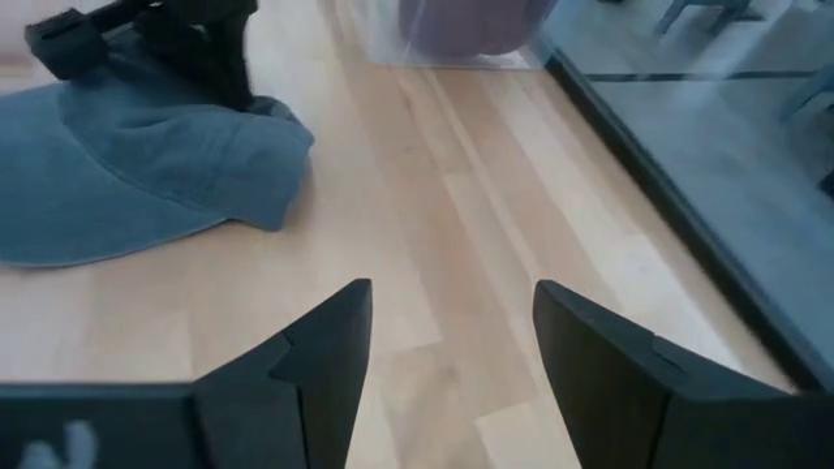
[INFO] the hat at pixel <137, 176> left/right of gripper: left
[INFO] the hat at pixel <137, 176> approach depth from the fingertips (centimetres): 15
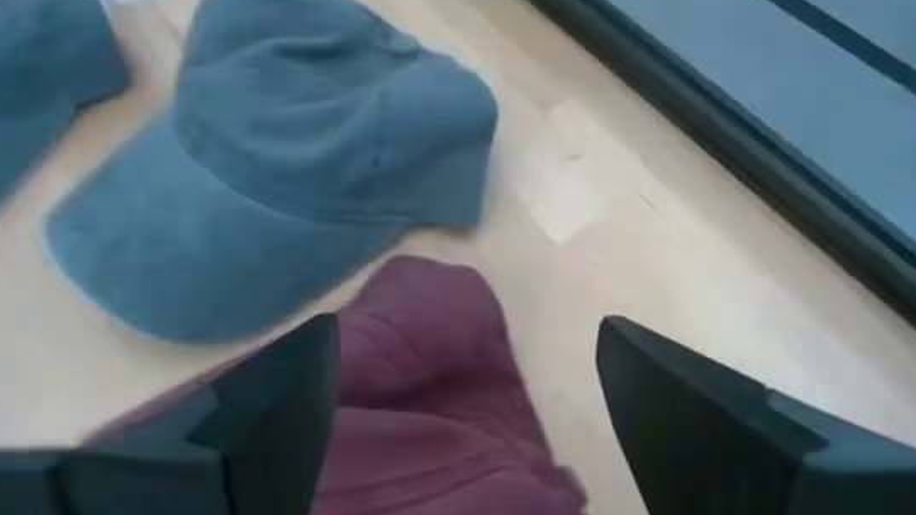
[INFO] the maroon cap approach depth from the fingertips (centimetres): 6
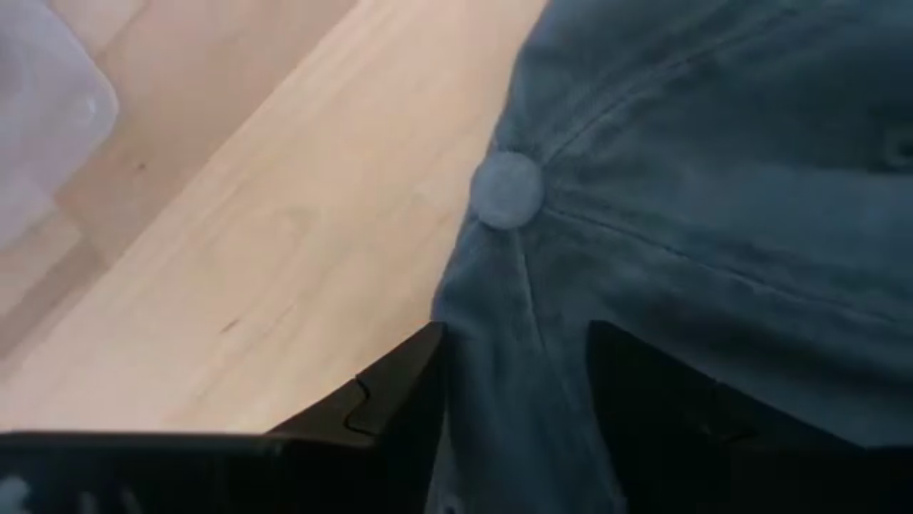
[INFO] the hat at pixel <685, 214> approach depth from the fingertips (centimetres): 1
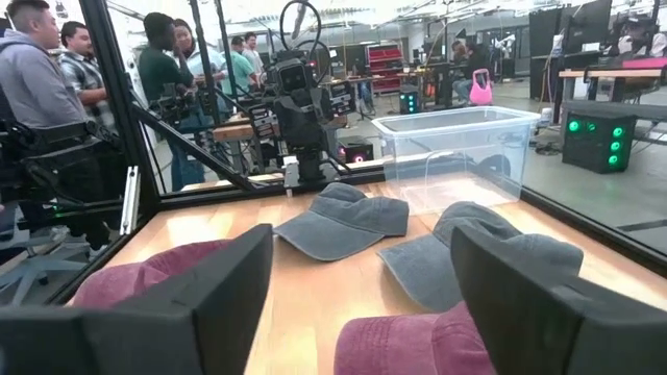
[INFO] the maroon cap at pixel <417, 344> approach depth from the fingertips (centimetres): 11
